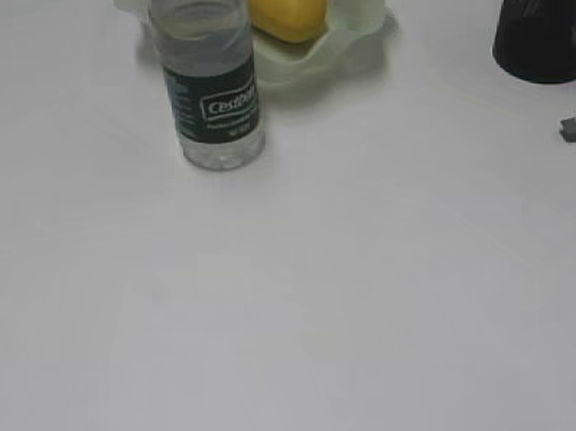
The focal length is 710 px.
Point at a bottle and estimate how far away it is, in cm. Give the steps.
Location: (202, 33)
Edges: (167, 84), (253, 74)
Size in pixels = √((253 - 167)² + (84 - 74)²) = 87 px
Real size ≈ 5.4 cm
Depth = focal length × real size / size in pixels = 710 × 5.4 / 87 = 44.1 cm
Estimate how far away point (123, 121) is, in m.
0.520
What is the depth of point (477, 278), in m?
0.437
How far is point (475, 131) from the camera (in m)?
0.518
